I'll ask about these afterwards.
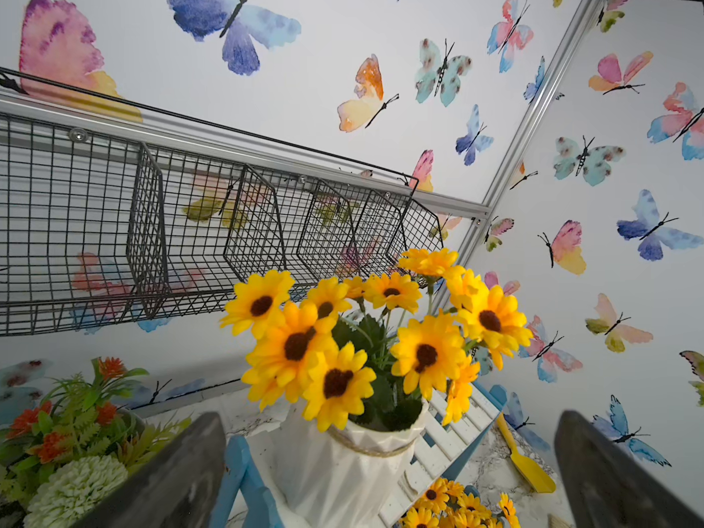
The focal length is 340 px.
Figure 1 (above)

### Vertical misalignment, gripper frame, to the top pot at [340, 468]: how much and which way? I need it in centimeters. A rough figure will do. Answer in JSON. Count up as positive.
{"up_cm": -12}

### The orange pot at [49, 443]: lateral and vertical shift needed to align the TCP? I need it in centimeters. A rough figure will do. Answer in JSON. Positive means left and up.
{"left_cm": 29, "up_cm": -20}

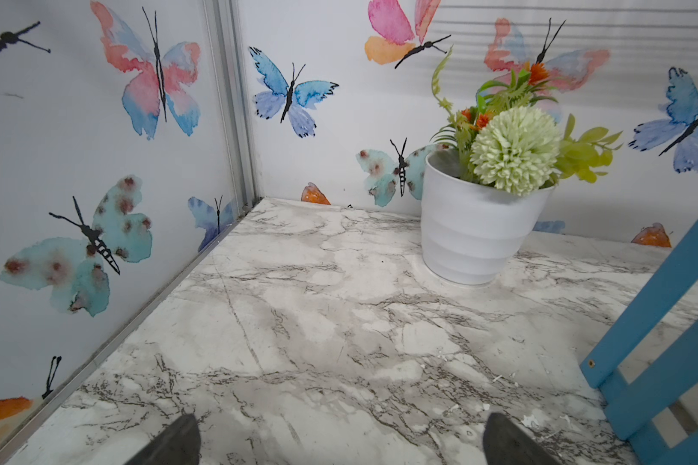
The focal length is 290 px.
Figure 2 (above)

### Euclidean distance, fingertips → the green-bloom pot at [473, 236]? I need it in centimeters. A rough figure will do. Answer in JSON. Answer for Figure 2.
{"answer_cm": 24}

